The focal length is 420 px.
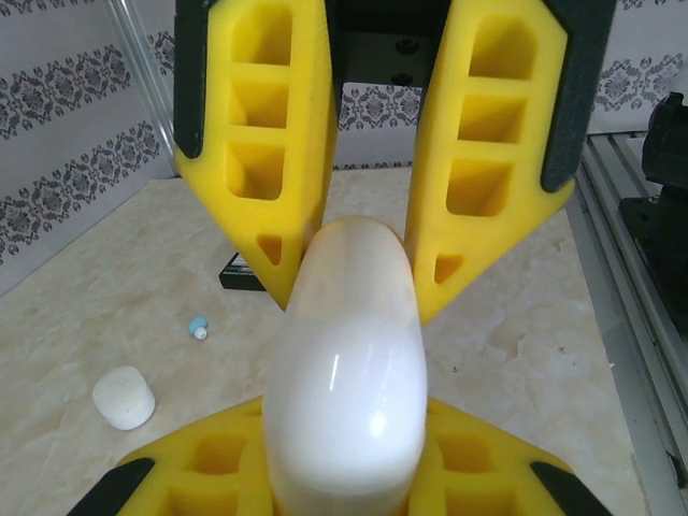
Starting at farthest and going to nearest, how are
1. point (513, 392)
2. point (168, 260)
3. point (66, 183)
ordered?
point (66, 183)
point (168, 260)
point (513, 392)

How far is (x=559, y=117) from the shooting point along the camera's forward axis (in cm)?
7.1

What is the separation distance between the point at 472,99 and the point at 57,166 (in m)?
0.732

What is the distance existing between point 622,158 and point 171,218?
663 millimetres

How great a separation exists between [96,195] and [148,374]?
43.8cm

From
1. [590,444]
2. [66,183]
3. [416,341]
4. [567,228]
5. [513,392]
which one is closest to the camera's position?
[416,341]

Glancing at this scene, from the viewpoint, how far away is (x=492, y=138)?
0.081 meters

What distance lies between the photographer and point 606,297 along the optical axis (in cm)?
38.4

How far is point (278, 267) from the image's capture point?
0.082m

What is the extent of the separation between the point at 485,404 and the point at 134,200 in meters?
0.685

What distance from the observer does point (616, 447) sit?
270 mm

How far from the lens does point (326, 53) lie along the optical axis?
0.085 meters

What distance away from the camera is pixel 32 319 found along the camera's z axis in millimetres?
504

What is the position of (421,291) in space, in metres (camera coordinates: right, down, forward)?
(0.016, 0.006, 0.079)

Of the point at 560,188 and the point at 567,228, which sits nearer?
the point at 560,188

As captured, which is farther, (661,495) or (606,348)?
(606,348)

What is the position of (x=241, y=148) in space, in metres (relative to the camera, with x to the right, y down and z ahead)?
(-0.018, -0.021, 0.079)

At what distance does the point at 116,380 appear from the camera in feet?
1.189

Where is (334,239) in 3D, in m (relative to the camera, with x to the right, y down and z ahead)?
(0.000, -0.004, 0.077)

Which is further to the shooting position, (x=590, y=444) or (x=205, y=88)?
(x=590, y=444)

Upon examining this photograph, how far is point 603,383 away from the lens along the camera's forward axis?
0.307 meters

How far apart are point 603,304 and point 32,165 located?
0.737 meters

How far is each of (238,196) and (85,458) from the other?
352 millimetres
